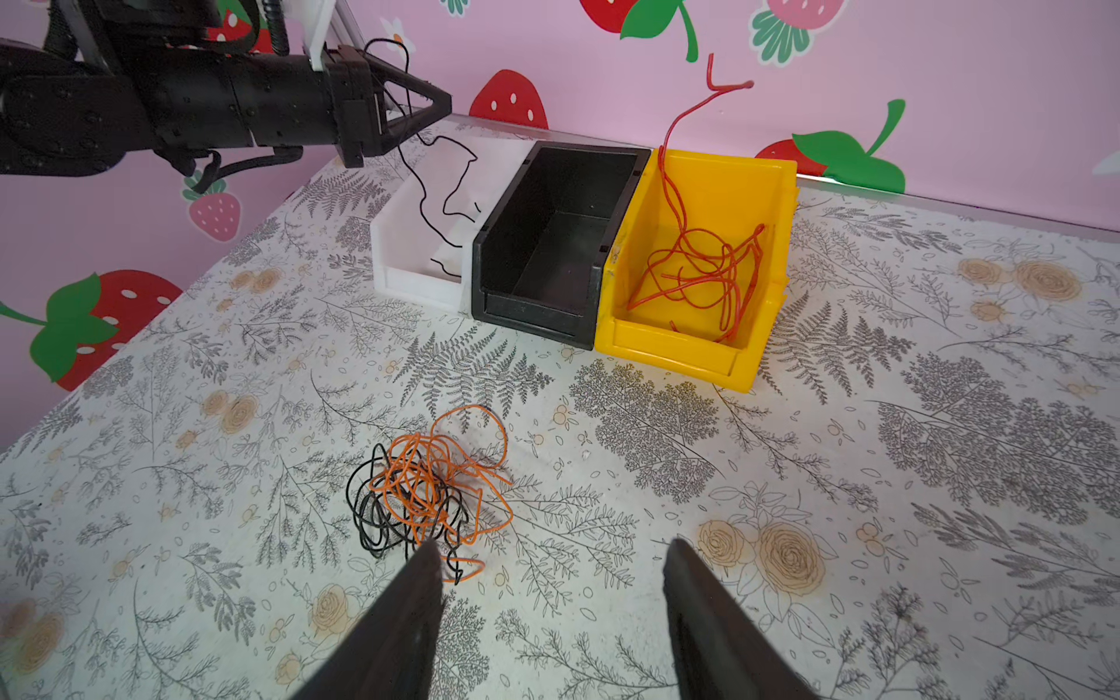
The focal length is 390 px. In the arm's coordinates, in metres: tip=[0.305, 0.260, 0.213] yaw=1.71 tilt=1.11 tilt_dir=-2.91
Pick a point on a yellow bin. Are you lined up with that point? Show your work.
Yellow bin: pixel (741, 193)
Spot straight below the gripper: (607, 615)
Gap right in the image ≈ 0.148 m
Gap up in the image ≈ 0.288 m
Image right, in the arm's axes = (cos(yaw), sin(yaw)) = (cos(1.71), sin(1.71)) = (-0.139, 0.990)
Image up, in the arm's axes = (-sin(yaw), cos(yaw)) = (-0.990, -0.139)
Move = gap right × image right + gap up × image up = 0.148 × (-0.139, 0.990) + 0.288 × (-0.990, -0.139) = (-0.306, 0.106) m
Target = tip + move = (0.305, 0.260) + (-0.306, 0.106) = (-0.001, 0.366) m
Length of the move = √((-0.306)² + 0.106²) = 0.324 m
Lined up (within 0.02 m)? 0.324 ≥ 0.02, so no
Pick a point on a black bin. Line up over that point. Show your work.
Black bin: pixel (546, 237)
Spot straight below the gripper: (607, 615)
Gap right in the image ≈ -0.037 m
Gap up in the image ≈ 0.332 m
Image right, in the arm's axes = (cos(yaw), sin(yaw)) = (cos(1.71), sin(1.71)) = (-0.139, 0.990)
Image up, in the arm's axes = (-sin(yaw), cos(yaw)) = (-0.990, -0.139)
Move = gap right × image right + gap up × image up = -0.037 × (-0.139, 0.990) + 0.332 × (-0.990, -0.139) = (-0.324, -0.083) m
Target = tip + move = (0.305, 0.260) + (-0.324, -0.083) = (-0.019, 0.177) m
Length of the move = √((-0.324)² + (-0.083)²) = 0.334 m
Lined up before moving (within 0.02 m)? 0.334 ≥ 0.02, so no
